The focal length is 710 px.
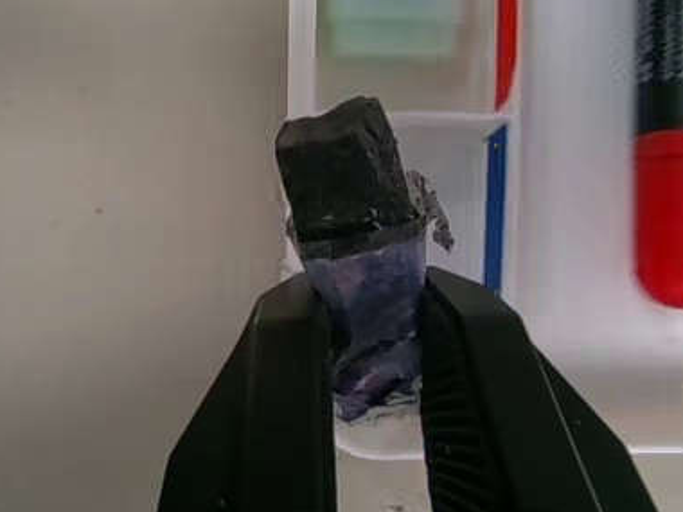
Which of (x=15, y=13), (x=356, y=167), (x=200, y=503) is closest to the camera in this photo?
(x=200, y=503)

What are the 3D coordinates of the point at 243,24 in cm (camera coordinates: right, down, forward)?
(-2.0, -4.8, 14.4)

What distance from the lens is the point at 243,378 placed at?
2.88 inches

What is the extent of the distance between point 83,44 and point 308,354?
0.10 metres

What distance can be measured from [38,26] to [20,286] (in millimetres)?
54

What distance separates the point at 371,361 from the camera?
0.302 ft

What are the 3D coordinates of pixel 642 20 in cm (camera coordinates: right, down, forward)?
(6.2, -4.8, 14.5)

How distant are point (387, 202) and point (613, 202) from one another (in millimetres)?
86

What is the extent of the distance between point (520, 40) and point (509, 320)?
0.09 m

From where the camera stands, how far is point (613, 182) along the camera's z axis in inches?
6.02

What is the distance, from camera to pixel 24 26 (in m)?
0.14

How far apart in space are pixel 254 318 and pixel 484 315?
2.7 centimetres

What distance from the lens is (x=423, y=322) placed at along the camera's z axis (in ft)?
0.30

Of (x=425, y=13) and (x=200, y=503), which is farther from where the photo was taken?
(x=425, y=13)

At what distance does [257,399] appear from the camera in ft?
0.23

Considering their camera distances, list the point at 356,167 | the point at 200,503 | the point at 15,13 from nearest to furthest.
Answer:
the point at 200,503, the point at 356,167, the point at 15,13

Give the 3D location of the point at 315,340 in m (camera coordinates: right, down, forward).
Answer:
(-0.003, 0.009, 0.077)

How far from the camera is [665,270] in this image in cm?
14.3

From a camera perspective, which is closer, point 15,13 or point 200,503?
point 200,503

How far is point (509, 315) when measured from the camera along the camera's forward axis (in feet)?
0.28

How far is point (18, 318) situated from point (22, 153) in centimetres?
3.4

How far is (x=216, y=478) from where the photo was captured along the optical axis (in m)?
0.06

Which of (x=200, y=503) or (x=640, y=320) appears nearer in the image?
(x=200, y=503)
